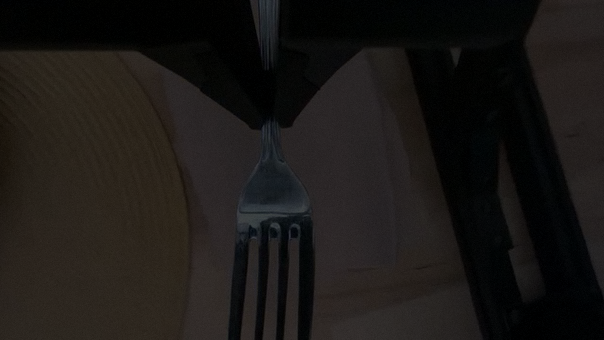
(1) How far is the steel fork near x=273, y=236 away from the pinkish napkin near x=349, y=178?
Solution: 0.110 meters.
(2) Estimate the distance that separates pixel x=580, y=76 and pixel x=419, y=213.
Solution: 0.151 meters.
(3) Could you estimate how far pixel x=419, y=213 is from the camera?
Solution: 0.207 meters.
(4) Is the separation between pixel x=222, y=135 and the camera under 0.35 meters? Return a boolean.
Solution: True
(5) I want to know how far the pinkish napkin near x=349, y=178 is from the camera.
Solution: 0.204 meters.
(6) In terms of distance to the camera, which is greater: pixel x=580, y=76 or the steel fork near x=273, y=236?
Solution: Pixel x=580, y=76.
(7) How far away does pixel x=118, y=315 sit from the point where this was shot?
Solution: 0.178 meters.
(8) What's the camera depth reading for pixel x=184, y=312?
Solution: 0.182 meters.
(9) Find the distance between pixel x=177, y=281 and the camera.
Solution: 0.184 meters.
